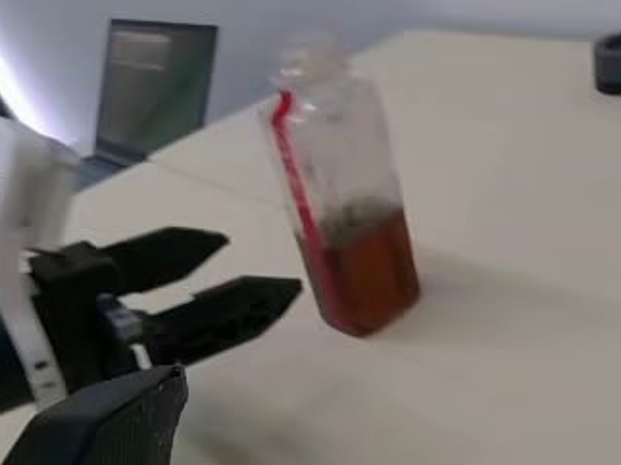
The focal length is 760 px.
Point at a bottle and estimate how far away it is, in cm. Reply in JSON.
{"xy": [345, 204], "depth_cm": 36.8}
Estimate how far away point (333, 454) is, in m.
0.350
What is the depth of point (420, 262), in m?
0.465
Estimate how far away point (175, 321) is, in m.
0.307
